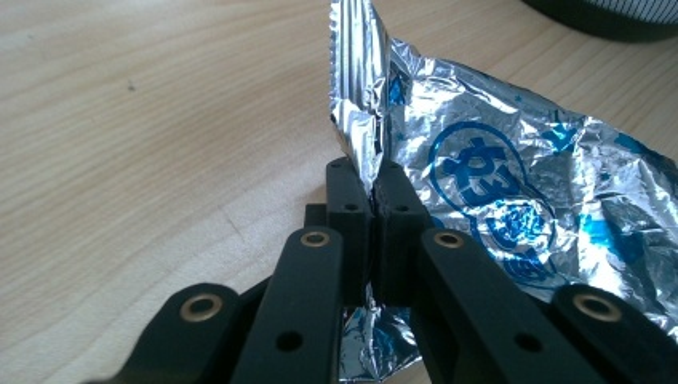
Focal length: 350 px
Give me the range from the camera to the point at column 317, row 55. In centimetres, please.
Looking through the camera, the point at column 317, row 55 is about 18.2 cm away.
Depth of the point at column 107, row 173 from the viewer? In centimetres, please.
Looking through the camera, the point at column 107, row 173 is about 14.0 cm away.
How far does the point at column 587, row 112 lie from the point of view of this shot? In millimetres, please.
The distance from the camera to the point at column 587, row 112 is 199 mm.
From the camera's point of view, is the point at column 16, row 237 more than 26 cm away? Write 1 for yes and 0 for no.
0
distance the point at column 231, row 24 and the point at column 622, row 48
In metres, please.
distance from the point at column 231, row 24 to the point at column 622, row 48 is roughly 0.247 m
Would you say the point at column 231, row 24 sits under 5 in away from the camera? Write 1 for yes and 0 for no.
0
